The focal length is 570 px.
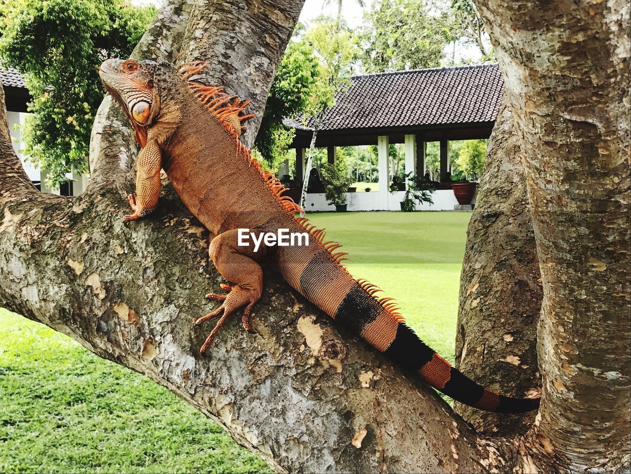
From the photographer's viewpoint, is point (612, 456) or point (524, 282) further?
point (524, 282)

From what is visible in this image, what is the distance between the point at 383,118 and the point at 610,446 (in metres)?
16.1

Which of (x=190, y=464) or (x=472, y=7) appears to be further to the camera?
(x=472, y=7)

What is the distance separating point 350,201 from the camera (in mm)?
17719

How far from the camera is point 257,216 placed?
1.68m

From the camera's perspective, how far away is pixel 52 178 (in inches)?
398

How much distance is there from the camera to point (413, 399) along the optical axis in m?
1.33

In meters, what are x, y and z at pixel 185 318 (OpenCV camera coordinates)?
(-0.32, 0.20, 1.39)

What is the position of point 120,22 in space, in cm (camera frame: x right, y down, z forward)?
(-297, -325, 870)

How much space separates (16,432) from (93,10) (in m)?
6.63

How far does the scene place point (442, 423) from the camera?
1.33 metres

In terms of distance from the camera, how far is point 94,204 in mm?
1679

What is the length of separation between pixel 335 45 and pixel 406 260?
902 cm

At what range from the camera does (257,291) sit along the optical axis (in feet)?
4.82

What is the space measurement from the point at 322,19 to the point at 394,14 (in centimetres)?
645

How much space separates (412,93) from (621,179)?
1835 cm

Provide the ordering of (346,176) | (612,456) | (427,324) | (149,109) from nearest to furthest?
1. (612,456)
2. (149,109)
3. (427,324)
4. (346,176)

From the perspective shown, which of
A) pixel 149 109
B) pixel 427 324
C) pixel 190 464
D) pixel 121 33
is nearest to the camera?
pixel 149 109

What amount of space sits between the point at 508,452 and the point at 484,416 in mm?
376

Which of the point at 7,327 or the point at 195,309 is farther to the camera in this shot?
the point at 7,327

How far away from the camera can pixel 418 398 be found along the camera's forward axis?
1346 mm

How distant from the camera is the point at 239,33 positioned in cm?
209

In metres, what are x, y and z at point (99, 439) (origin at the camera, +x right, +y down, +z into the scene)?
(-1.31, 1.22, 3.47)
